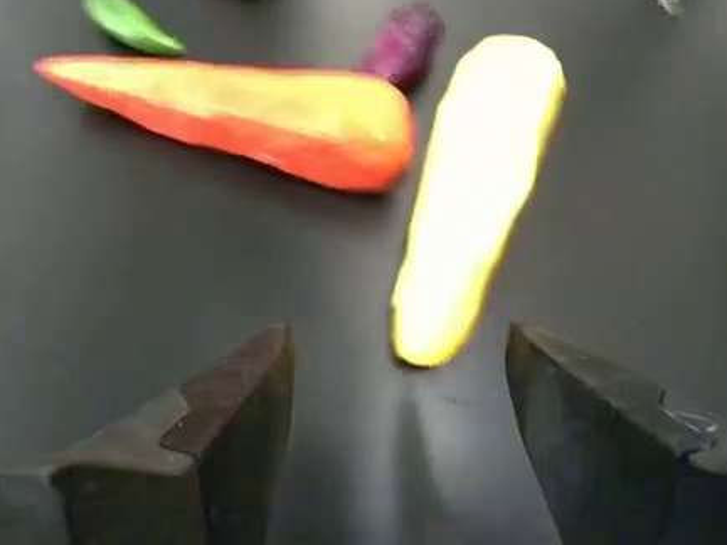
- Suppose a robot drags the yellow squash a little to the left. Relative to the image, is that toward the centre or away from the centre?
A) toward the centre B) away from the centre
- A)
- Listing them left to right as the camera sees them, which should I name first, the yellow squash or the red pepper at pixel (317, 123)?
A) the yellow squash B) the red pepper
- B)
